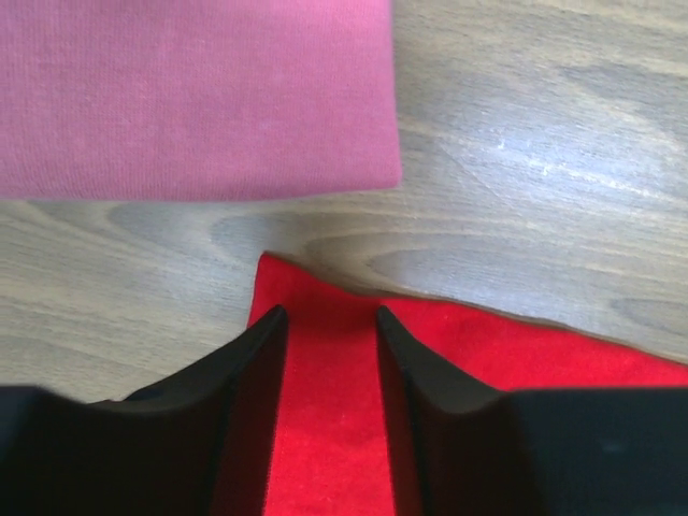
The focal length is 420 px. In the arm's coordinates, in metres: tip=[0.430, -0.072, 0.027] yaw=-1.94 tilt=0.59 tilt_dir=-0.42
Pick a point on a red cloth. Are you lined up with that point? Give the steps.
Red cloth: pixel (330, 470)
Going straight down, the gripper lands at: (329, 307)
Offset right in the picture ≈ -0.001 m
Offset up in the picture ≈ -0.079 m
Picture right, in the arm's axes = (cos(yaw), sin(yaw)) = (cos(-1.94), sin(-1.94)) = (-0.361, -0.933)
Picture up, in the arm's axes = (-sin(yaw), cos(yaw)) = (0.933, -0.361)
Move = offset right * picture right + offset up * picture up = -0.001 * (-0.361, -0.933) + (-0.079) * (0.933, -0.361) = (-0.073, 0.029) m
New position = tip + move = (0.430, -0.072) + (-0.073, 0.029) = (0.357, -0.043) m
Length of the move = sqrt((-0.073)^2 + 0.029^2) = 0.079 m
Lined up (within 0.02 m)? 0.079 >= 0.02, so no
